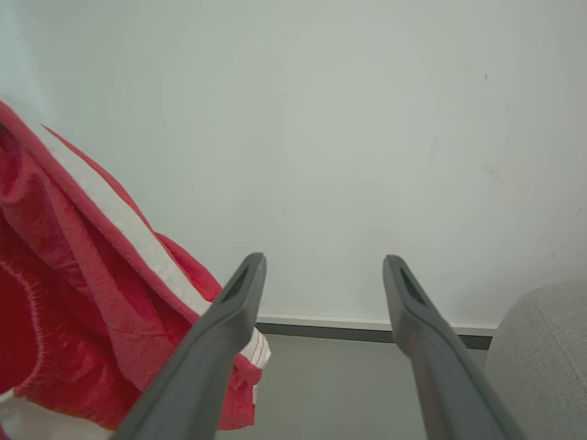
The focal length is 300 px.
Query: How far back from the lens is the spot at (342, 412)? No need to be exact.
Result: 23 inches
Query: The spot at (418, 329) — depth? No need to be exact.
Result: 3 inches
Query: Between the spot at (444, 153) and the spot at (409, 249), what's closest to the camera?
Result: The spot at (444, 153)
Query: Which one's further back, the spot at (401, 245) or the spot at (433, 330)?
Result: The spot at (401, 245)
Query: The spot at (168, 170) — depth? No need to be exact.
Result: 30 inches
Query: What's the as-the-crow-flies distance from the spot at (444, 153) to the spot at (401, 245)? No need to be exact.
Result: 8 inches
Query: The spot at (409, 249) is how far from the spot at (418, 329)? No need to be exact.
Result: 23 inches
